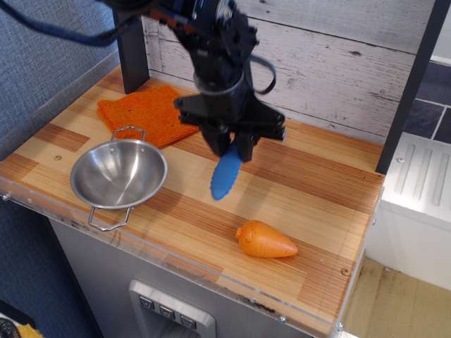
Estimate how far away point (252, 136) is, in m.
0.378
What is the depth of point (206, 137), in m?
0.401
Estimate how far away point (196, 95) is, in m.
0.392
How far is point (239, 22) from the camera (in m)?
0.293
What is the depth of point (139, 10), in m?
0.213
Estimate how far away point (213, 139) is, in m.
0.400
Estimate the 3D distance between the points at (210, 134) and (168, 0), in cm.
17.8
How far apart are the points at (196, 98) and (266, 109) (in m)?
0.066
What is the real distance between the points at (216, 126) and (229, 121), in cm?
2.8
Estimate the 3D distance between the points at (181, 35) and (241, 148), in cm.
12.7
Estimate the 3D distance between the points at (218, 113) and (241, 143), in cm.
3.9
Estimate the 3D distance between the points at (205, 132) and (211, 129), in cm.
0.7
